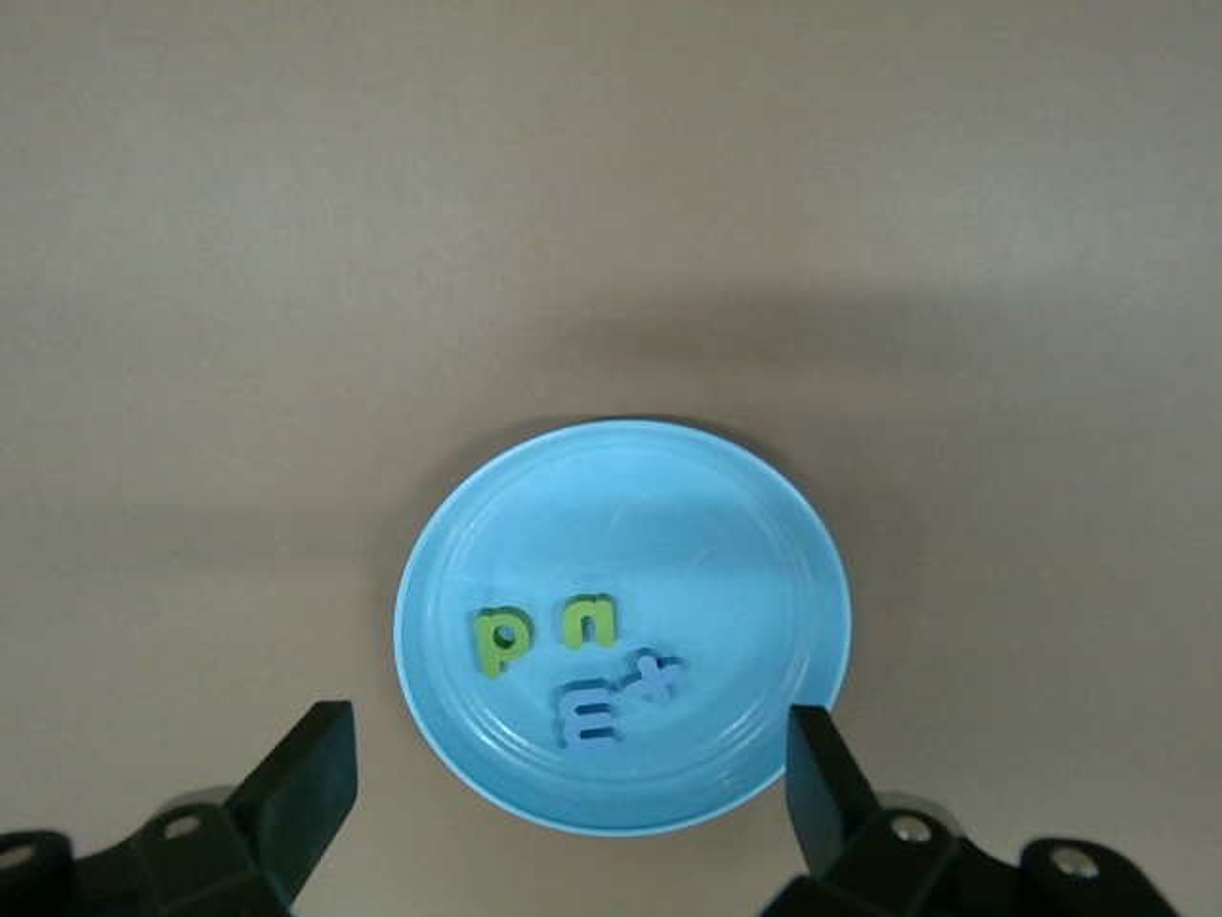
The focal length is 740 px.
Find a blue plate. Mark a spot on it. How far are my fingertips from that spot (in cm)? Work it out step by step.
Where the fingertips would meet: pixel (570, 746), depth ≈ 16.4 cm
Blue plate: pixel (621, 610), depth ≈ 34.5 cm
Ahead = object depth - fingertip depth = 34.5 - 16.4 = 18.1 cm
Right of the fingertips ≈ 1.2 cm
Down from the fingertips ≈ 0.5 cm
Distance = √(ahead² + right² + down²) = √(18.1² + 1.2² + 0.5²) = 18.1 cm
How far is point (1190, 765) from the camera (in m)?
0.39
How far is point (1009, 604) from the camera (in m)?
0.36
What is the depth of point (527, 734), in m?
0.36
